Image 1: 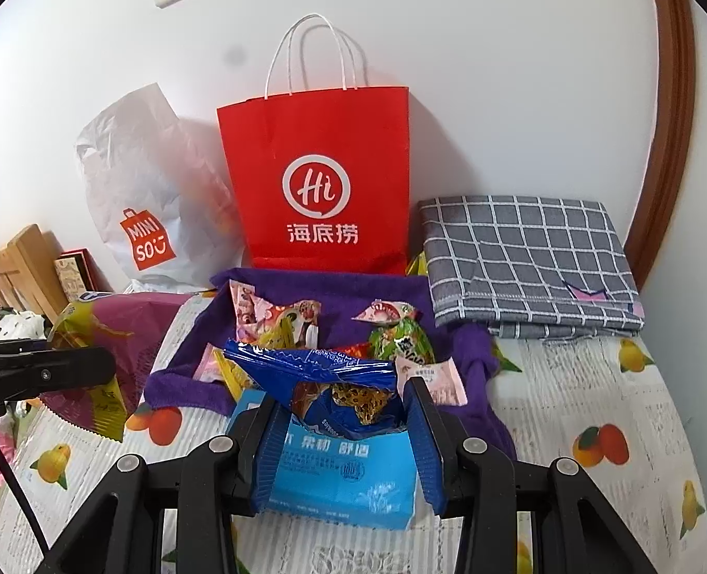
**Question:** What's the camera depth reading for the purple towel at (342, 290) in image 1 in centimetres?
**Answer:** 43.1

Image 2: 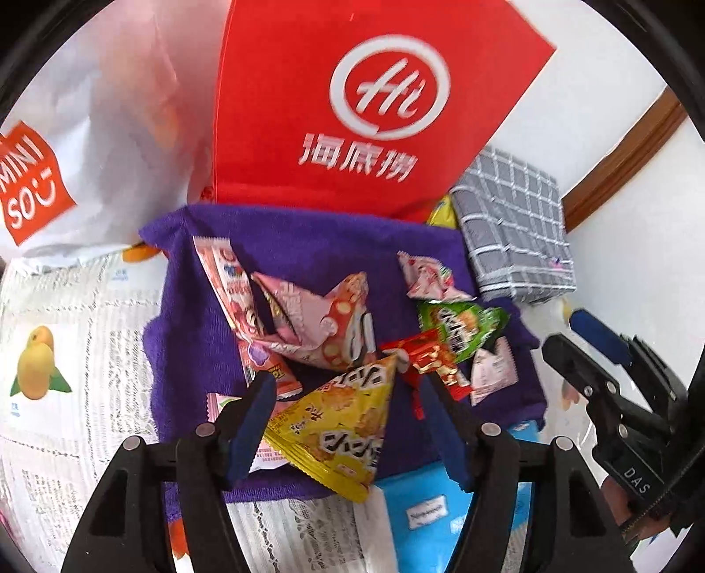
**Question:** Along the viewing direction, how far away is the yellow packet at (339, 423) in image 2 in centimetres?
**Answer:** 12.8

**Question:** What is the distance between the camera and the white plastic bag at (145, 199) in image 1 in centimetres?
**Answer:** 35.3

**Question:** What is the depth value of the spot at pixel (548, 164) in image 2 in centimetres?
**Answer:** 35.3

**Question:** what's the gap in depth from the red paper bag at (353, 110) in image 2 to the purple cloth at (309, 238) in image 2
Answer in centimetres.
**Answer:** 8.0

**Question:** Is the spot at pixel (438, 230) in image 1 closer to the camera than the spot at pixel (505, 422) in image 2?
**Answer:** no

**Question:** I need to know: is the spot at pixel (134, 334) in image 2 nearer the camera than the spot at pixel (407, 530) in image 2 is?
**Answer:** no

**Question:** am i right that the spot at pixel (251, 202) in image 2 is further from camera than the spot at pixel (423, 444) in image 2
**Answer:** yes

